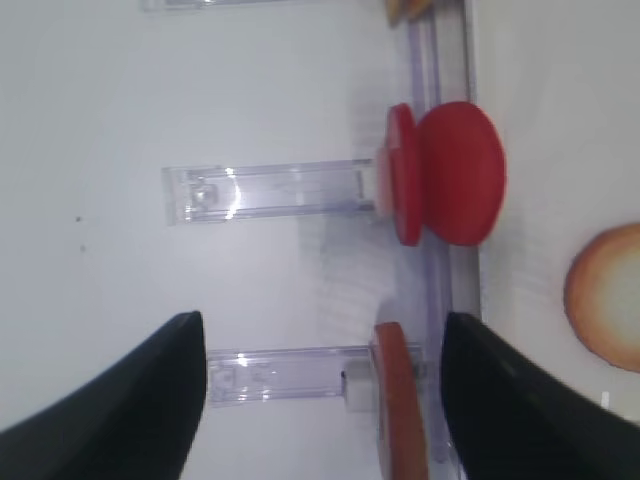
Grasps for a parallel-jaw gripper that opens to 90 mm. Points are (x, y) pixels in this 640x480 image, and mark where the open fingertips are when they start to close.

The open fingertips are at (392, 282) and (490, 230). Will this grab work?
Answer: No

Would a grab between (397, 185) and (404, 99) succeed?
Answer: No

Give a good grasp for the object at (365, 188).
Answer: [[351, 199], [452, 148]]

